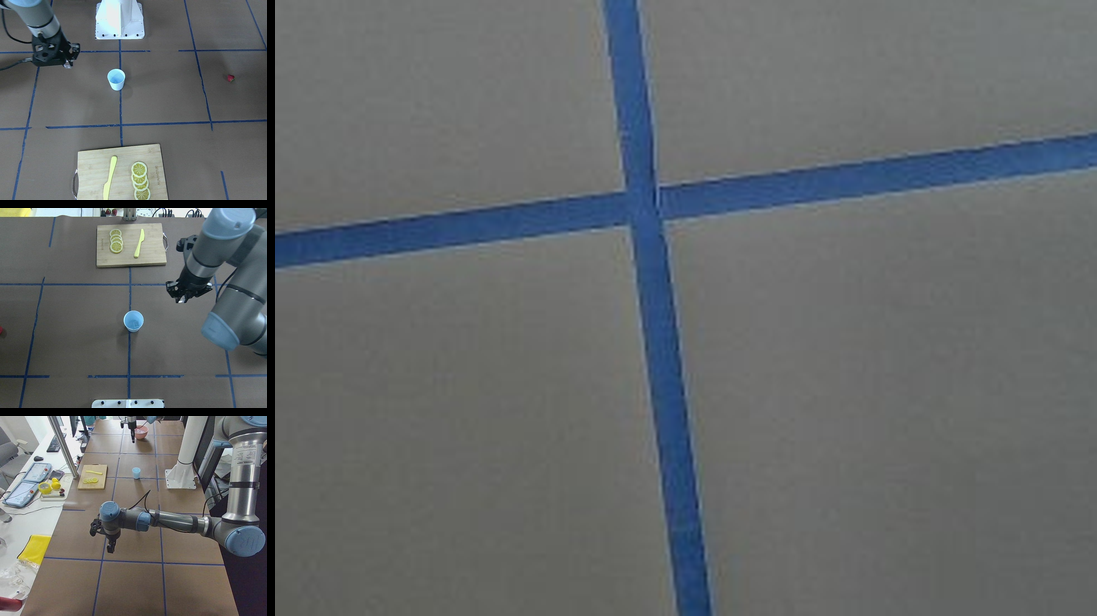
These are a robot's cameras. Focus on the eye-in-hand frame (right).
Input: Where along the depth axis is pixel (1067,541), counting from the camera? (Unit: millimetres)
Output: 376 mm from the camera.
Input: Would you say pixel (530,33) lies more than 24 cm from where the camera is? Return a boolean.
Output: True
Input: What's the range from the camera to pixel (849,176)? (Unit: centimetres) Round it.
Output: The camera is 38 cm from pixel (849,176).
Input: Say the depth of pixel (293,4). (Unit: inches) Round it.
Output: Its depth is about 15 in.
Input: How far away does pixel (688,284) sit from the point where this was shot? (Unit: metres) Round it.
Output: It's roughly 0.38 m from the lens.
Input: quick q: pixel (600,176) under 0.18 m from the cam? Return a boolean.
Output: False
